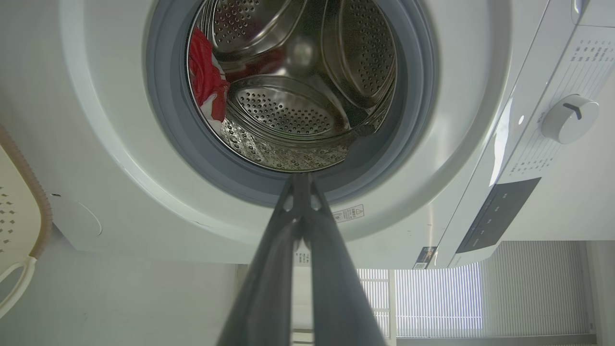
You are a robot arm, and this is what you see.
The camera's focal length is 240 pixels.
Operator: Depth check: which is nearer the camera, the clothes at (x=203, y=76) or point (x=482, y=111)? Tell me briefly.
Robot: Point (x=482, y=111), by the look of it.
Operator: Give me the depth of point (x=535, y=156). Give it in cm. Answer in a sentence.
Robot: It's roughly 30.9 centimeters from the lens.
Operator: Checking: how far is point (x=200, y=317) from my camera right now? Give it in cm. Answer in a sentence.
Robot: I'd say 109.0 centimeters.
Operator: How far does point (x=543, y=32) lie from the point of view of this shot? Give it in cm. Answer in a sentence.
Robot: It's 22.2 centimeters away.
Operator: Which of point (x=219, y=20) and point (x=462, y=90) is at the greater distance from the camera? Answer in a sentence.
Robot: That would be point (x=219, y=20).
Operator: Give the depth of point (x=220, y=90) relative to the camera. Give it in cm. Answer in a sentence.
Robot: It's 51.2 centimeters away.
Operator: Give me the direct distance from the clothes at (x=203, y=76) to point (x=219, y=20). Give it in cm. Tell me briefly.
Robot: 22.0 centimeters or so.
